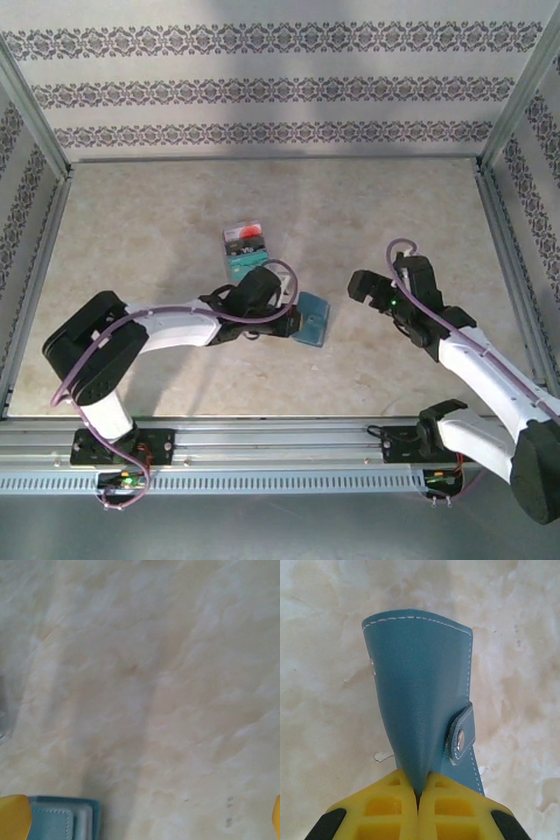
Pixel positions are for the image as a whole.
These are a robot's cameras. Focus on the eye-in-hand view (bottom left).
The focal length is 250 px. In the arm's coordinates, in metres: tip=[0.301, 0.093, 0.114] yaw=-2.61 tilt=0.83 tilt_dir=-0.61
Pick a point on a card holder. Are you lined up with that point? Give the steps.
Card holder: pixel (56, 830)
Spot straight below the gripper: (208, 797)
Error right in the image: about -0.104 m
Error up in the image: about -0.023 m
Image right, in the arm's axes = (cos(yaw), sin(yaw)) = (cos(-2.61), sin(-2.61)) = (-0.862, -0.507)
Image up, in the arm's axes = (-sin(yaw), cos(yaw)) = (0.507, -0.862)
Move = error right * image right + error up * image up = -0.104 * (-0.862, -0.507) + (-0.023) * (0.507, -0.862) = (0.078, 0.073) m
Goal = tip + move = (0.301, 0.093) + (0.078, 0.073) = (0.379, 0.166) m
Distance to move = sqrt(0.078^2 + 0.073^2) = 0.107 m
Lined up (within 0.02 m)? 0.107 >= 0.02, so no
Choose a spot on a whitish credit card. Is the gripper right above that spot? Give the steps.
Whitish credit card: pixel (81, 832)
Spot straight below the gripper: (208, 797)
Error right in the image: about -0.091 m
Error up in the image: about -0.025 m
Image right, in the arm's axes = (cos(yaw), sin(yaw)) = (cos(-2.61), sin(-2.61)) = (-0.862, -0.507)
Image up, in the arm's axes = (-sin(yaw), cos(yaw)) = (0.507, -0.862)
Move = error right * image right + error up * image up = -0.091 * (-0.862, -0.507) + (-0.025) * (0.507, -0.862) = (0.066, 0.068) m
Goal = tip + move = (0.301, 0.093) + (0.066, 0.068) = (0.367, 0.161) m
Distance to move = sqrt(0.066^2 + 0.068^2) = 0.095 m
Lined up (within 0.02 m)? 0.095 >= 0.02, so no
